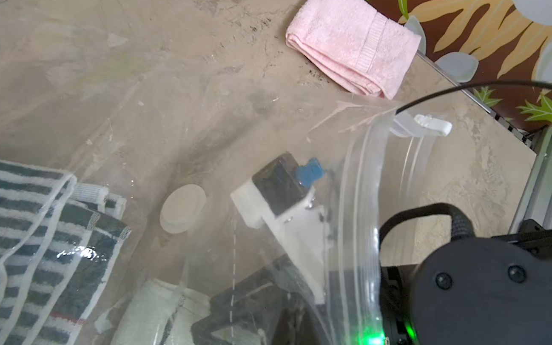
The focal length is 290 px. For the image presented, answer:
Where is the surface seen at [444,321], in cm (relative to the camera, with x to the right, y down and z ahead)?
(6.7, 5.6, 11.1)

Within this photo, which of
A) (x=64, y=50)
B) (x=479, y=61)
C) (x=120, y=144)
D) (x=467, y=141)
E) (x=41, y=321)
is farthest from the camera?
(x=479, y=61)

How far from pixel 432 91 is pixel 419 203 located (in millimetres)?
204

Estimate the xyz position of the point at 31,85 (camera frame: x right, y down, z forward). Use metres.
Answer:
(-0.291, -0.098, 0.362)

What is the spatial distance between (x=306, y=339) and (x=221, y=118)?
0.336 meters

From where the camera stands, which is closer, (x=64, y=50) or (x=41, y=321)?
(x=41, y=321)

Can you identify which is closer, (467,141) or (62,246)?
(62,246)

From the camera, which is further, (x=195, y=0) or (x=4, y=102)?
(x=195, y=0)

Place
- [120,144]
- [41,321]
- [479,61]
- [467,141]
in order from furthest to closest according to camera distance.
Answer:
1. [479,61]
2. [467,141]
3. [120,144]
4. [41,321]

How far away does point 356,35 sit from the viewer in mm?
449

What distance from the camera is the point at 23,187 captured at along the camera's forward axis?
272 mm

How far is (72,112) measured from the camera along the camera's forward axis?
0.357 m

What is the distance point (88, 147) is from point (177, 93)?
119 millimetres

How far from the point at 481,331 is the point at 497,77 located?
1.849 feet

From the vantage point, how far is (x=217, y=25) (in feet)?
1.468

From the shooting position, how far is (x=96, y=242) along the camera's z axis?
0.301 m

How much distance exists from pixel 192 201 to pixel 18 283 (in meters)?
0.154

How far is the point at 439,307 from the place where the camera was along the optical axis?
0.113 metres

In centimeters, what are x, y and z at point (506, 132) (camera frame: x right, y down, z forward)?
(40.2, -6.5, 46.6)

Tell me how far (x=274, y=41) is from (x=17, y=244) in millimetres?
384

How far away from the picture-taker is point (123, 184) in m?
0.335

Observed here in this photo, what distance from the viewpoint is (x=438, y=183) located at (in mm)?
404

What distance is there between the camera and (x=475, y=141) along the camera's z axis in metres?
0.446
